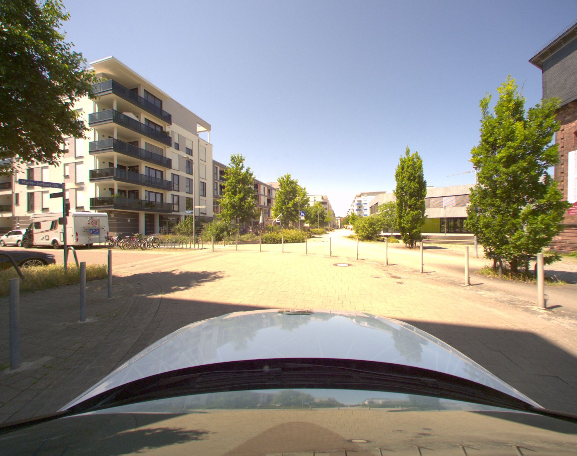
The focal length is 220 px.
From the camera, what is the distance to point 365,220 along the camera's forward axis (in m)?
21.8

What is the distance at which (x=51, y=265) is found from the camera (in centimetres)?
726

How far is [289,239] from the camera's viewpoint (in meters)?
20.8

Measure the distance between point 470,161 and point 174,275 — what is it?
10258 millimetres

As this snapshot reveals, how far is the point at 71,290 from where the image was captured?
5573mm

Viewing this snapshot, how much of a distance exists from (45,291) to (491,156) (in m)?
12.2

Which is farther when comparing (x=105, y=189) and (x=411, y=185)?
(x=105, y=189)

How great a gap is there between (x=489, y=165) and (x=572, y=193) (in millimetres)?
20717

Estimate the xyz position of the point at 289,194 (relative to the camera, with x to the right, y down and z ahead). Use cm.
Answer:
(-38, -449, 3020)

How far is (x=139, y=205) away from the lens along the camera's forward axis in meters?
24.9

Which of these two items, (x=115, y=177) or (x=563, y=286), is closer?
(x=563, y=286)

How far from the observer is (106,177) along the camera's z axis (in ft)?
69.8

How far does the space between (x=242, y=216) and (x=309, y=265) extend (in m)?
14.4

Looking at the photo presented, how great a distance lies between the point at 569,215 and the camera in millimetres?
17589

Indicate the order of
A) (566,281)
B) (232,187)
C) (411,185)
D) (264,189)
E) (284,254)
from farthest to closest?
(264,189) → (232,187) → (411,185) → (284,254) → (566,281)

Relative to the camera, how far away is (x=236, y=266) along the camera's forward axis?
8.68 m

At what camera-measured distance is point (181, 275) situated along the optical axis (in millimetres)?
7245

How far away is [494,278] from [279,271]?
20.4 feet

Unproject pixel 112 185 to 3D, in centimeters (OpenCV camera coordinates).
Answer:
(-1998, -449, 2391)

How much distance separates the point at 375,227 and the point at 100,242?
23873mm

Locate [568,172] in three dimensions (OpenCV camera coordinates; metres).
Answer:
(22.59, -4.35, 17.70)

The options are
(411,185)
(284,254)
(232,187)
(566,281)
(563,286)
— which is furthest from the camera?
(232,187)

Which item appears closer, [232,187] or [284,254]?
[284,254]
